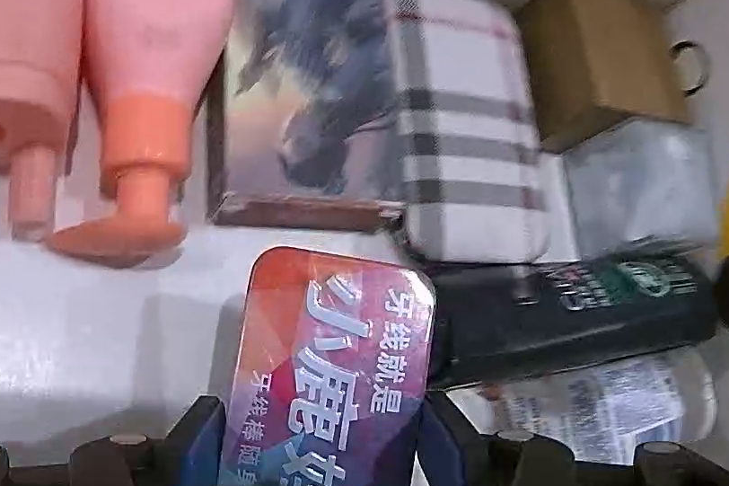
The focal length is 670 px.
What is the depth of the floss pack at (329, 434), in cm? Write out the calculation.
True size ≈ 3.7 cm
Opposite edges: (228, 418), (415, 448)
Apparent size = √((415 − 228)² + (448 − 418)²) = 189 px
Depth = focal length × true size ÷ apparent size = 670 × 3.7 ÷ 189 = 13.1 cm
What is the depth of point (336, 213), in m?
0.19
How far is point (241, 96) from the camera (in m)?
0.18
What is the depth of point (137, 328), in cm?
17.5
